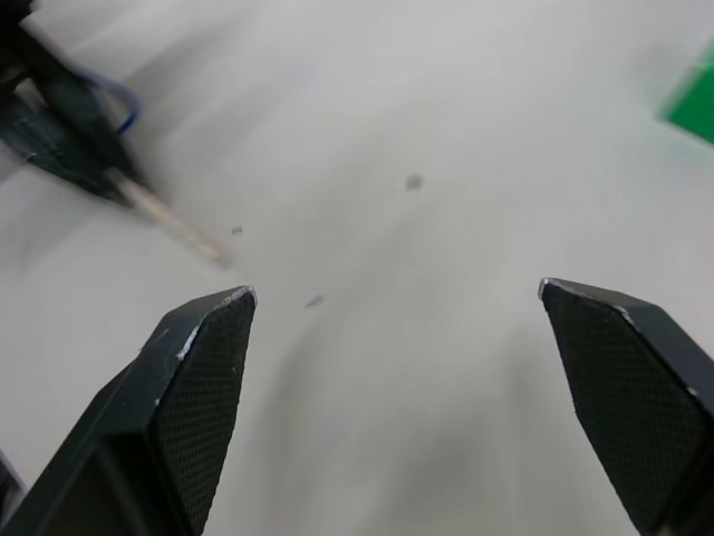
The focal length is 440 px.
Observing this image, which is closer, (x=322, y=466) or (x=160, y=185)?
(x=322, y=466)

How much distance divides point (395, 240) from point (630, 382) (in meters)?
0.101

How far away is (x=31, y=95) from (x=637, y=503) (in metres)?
0.216

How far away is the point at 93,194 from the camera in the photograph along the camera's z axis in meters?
0.179

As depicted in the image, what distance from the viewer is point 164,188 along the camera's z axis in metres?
0.178

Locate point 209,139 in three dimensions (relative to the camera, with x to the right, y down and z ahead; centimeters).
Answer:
(-6.4, -5.4, 18.8)

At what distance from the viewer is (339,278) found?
15.5 centimetres

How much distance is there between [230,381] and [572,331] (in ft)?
0.228

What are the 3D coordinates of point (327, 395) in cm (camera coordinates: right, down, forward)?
(-0.9, 4.0, 13.1)

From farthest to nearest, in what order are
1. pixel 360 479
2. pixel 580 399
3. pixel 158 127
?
pixel 158 127, pixel 360 479, pixel 580 399

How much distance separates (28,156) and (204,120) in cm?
6.9

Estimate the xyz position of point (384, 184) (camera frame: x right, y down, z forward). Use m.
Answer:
(0.011, -0.031, 0.174)

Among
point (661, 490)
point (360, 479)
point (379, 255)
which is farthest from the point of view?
point (379, 255)

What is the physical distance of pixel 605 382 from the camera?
7.7 centimetres

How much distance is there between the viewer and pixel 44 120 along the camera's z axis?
0.155 m

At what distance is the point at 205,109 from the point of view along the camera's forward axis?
0.195 meters

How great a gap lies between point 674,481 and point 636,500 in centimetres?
1.1

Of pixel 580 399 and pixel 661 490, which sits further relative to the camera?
pixel 580 399

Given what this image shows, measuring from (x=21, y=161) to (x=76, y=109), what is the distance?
56 millimetres

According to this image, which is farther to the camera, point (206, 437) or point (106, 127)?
point (106, 127)

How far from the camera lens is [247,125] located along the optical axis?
0.190 metres

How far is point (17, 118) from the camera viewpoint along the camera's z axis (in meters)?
0.153

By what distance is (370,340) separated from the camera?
14.3cm
